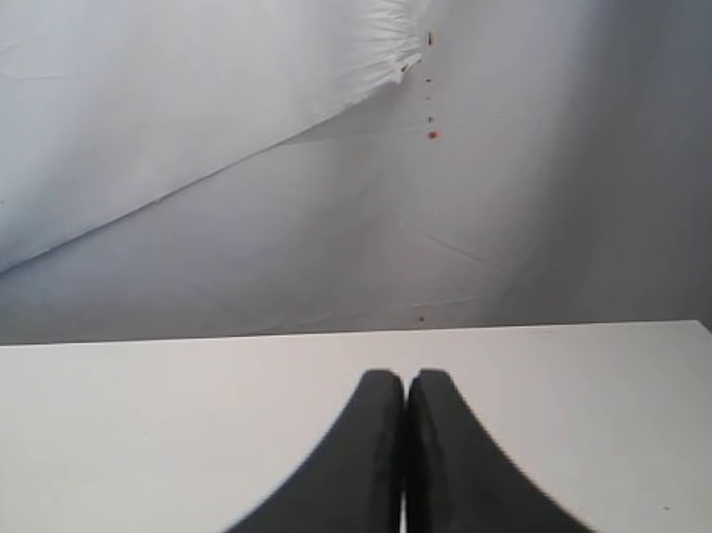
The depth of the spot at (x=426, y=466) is 88 mm.
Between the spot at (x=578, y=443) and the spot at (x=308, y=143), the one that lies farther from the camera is the spot at (x=308, y=143).
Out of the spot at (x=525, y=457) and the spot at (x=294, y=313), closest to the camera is the spot at (x=525, y=457).
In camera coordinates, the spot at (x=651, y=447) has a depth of 520 mm.
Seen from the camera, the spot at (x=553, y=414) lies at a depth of 566 mm.
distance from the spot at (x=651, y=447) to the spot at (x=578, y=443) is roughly 50 mm
